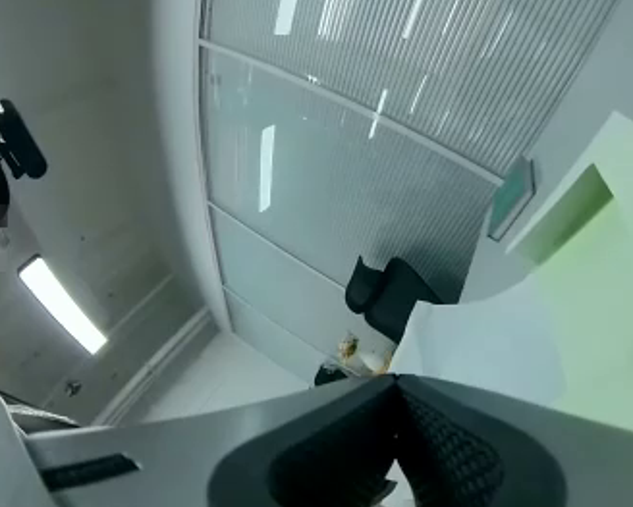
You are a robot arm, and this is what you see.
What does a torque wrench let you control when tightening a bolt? It lets you control how much turning force is applied to the bolt.
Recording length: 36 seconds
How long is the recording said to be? The recording is 36 seconds long.
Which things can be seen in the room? A black chair, glass panels, a ceiling light, white and pale green surfaces, and a black gripper.
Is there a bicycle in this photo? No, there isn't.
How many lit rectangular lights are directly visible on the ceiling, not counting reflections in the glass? There is one lit light on the ceiling.
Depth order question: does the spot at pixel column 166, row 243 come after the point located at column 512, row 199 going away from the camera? Yes
